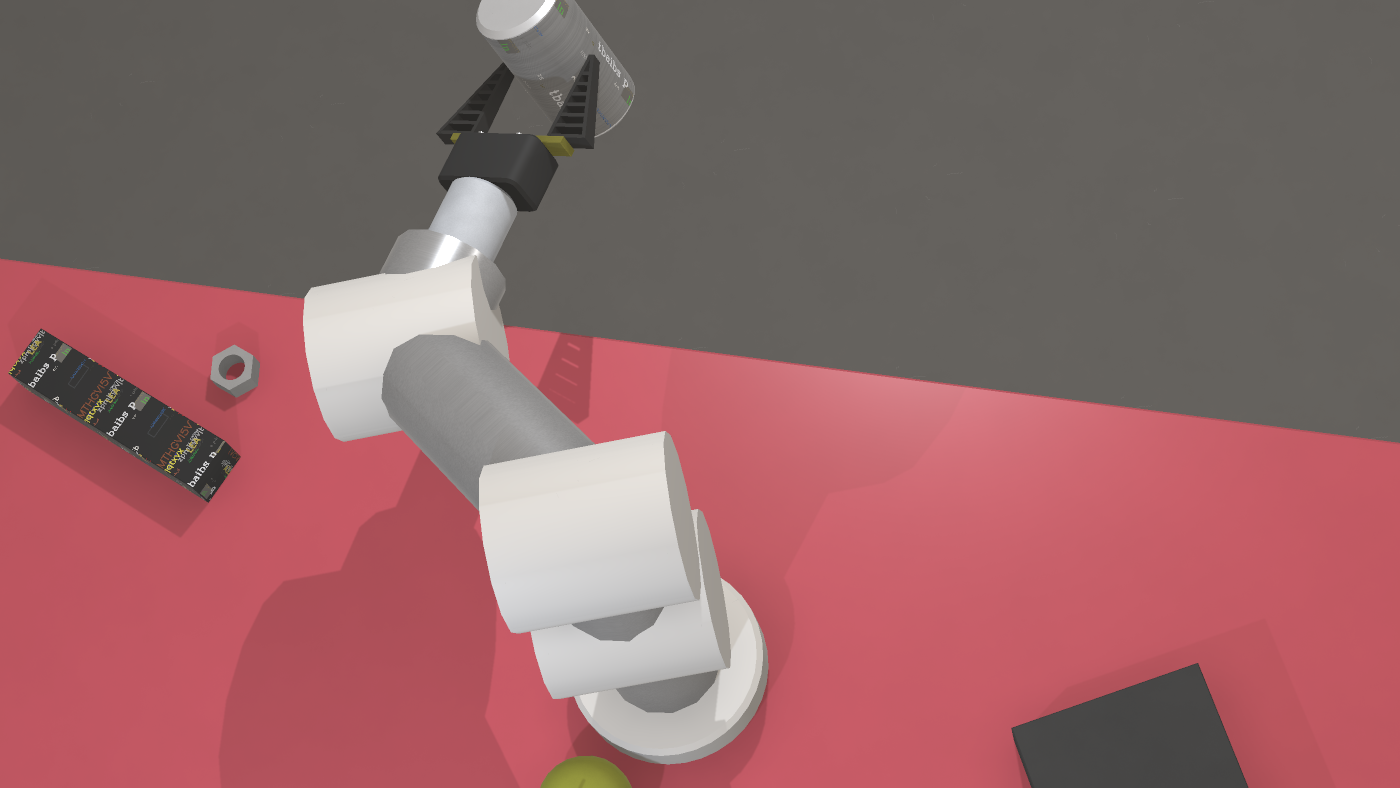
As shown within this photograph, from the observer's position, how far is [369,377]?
1670 millimetres

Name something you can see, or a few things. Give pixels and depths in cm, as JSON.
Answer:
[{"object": "nut", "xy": [229, 360], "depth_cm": 195.2}]

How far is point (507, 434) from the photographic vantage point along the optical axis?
1.58 metres

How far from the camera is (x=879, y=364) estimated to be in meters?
2.68

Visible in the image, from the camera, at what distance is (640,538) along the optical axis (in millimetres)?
1512

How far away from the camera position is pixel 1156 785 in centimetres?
169.6

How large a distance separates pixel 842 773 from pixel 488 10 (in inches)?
23.02

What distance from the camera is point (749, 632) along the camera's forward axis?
178.3cm

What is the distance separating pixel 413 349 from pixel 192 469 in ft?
1.03

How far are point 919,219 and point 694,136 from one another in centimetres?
27.1

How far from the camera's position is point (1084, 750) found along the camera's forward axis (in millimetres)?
1711

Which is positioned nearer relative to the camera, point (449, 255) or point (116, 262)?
point (449, 255)

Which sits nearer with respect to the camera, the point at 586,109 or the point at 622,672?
the point at 622,672

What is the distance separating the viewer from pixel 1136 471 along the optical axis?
5.954 feet

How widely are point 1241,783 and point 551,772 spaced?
0.46m

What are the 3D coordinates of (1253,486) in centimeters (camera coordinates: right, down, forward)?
(38.9, 6.5, 179.7)

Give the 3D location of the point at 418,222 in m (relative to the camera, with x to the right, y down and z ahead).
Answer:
(-0.311, -0.190, 2.830)

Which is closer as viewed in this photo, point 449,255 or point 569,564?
point 569,564
